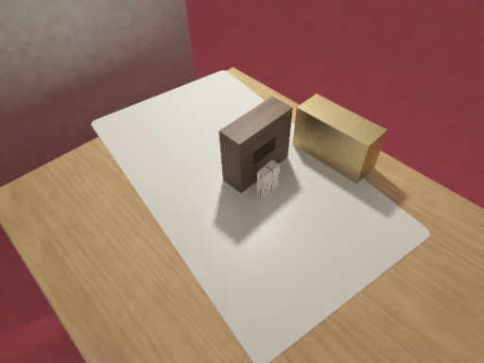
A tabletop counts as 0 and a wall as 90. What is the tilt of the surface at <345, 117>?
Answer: roughly 0°
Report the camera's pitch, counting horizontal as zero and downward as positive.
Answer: roughly 48°
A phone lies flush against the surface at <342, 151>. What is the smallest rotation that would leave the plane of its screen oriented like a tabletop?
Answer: roughly 90°
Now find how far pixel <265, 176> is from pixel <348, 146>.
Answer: roughly 6 inches
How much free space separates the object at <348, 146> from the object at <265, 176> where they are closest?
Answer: roughly 4 inches
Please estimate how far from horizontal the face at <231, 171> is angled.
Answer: roughly 90°
